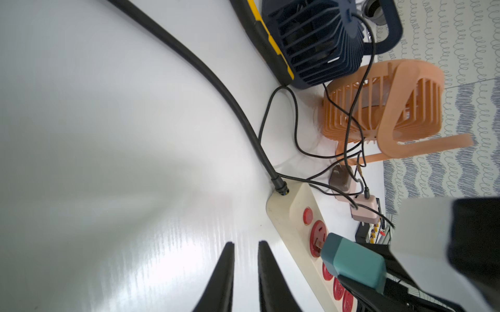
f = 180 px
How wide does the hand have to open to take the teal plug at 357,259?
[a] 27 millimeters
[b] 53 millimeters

[a] 27 millimeters

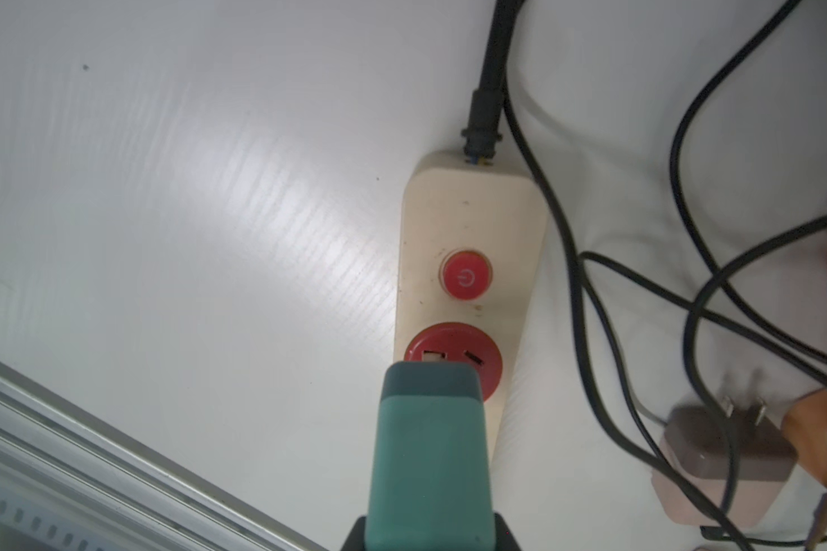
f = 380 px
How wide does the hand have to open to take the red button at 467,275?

17 millimeters

